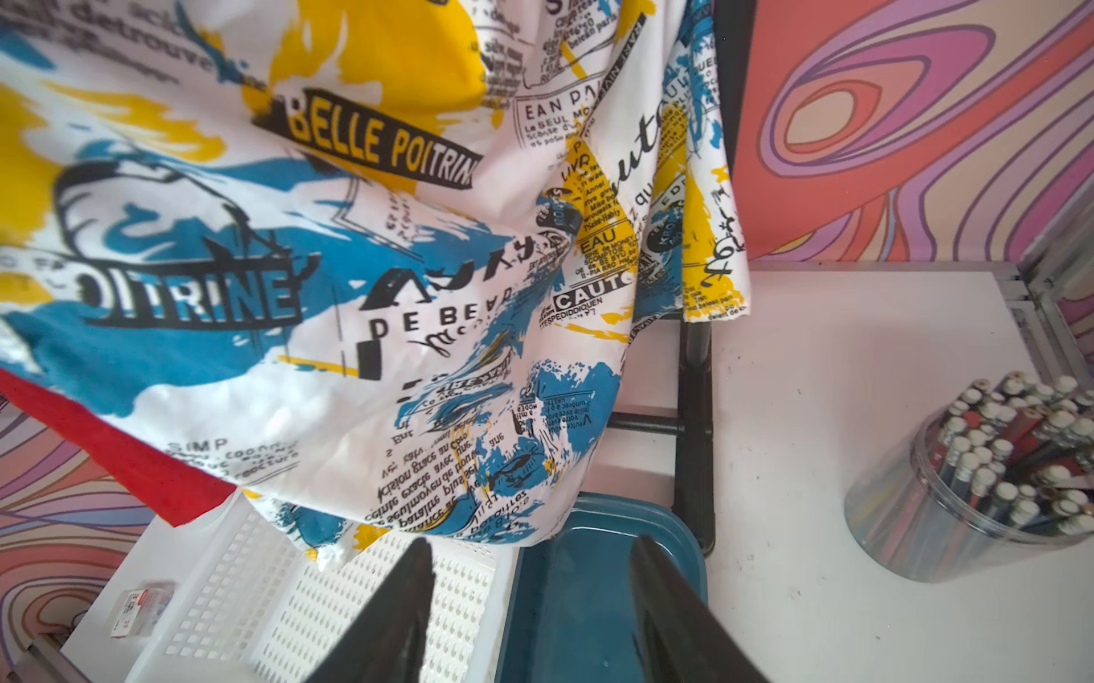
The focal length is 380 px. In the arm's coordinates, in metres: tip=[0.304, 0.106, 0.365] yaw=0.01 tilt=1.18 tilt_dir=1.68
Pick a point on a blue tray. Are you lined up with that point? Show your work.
Blue tray: pixel (571, 624)
Going straight down, the gripper lands at: (625, 656)
Offset right in the picture ~ -0.050 m
Offset up in the picture ~ 0.023 m
Picture right, in the arm's axes = (cos(yaw), sin(yaw)) = (cos(0.01), sin(0.01)) = (1.000, 0.010)
Picture up, in the arm's axes = (-sin(yaw), cos(yaw)) = (-0.010, 1.000)
Move = offset right * picture right + offset up * picture up = -0.050 * (1.000, 0.010) + 0.023 * (-0.010, 1.000) = (-0.050, 0.022) m
Goal = tip + move = (0.304, 0.106) + (-0.050, 0.022) = (0.254, 0.128) m
Distance to move = sqrt((-0.050)**2 + 0.022**2) = 0.055 m
Lined up (within 0.02 m)? 0.055 >= 0.02, so no
